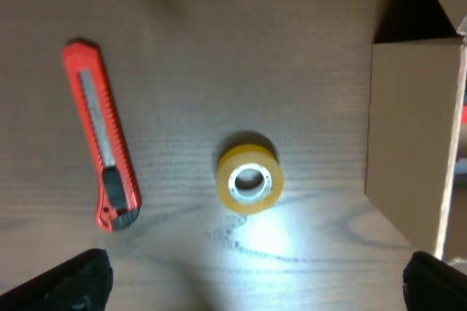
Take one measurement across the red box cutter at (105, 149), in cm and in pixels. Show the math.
Physical span: about 14.8 cm
Opposite edges: (83, 40), (122, 228)
Span in the image = sqrt((122 - 83)^2 + (228 - 40)^2) = 192 px
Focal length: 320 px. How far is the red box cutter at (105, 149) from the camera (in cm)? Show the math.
Depth = focal length * physical span / span in the image = 320 * 14.8 / 192 = 24.7 cm
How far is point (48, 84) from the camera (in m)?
0.23
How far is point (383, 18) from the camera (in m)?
0.24
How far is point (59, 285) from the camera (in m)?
0.07
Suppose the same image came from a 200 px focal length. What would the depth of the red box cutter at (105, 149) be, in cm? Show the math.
Depth = focal length * physical span / span in the image = 200 * 14.8 / 192 = 15.4 cm
